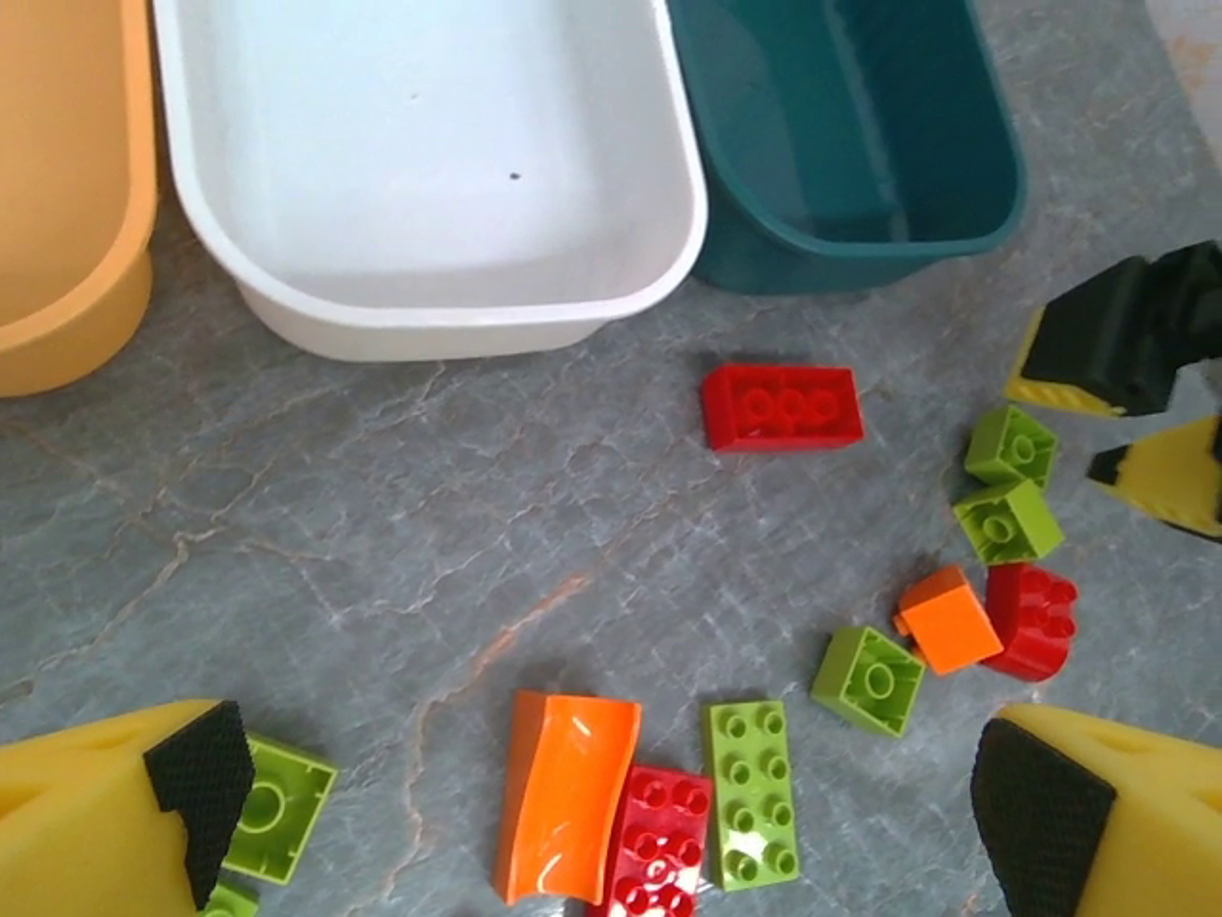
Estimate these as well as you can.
If you measured the lone red brick at [779, 405] with a tape, what would you get along its longest side? Give it in meters. Just the number.
Answer: 0.069
Checking: how far is the orange curved brick at [564, 793] from my camera right now? Give it in meters. Just the number.
Answer: 0.235
Width of the lone red brick at [779, 405] greater than 0.07 m? Write 1 for yes and 0 for no.
Answer: 0
Estimate how far from the lens the lime plate at [751, 793] is. Give it in meters. Just the number.
Answer: 0.274
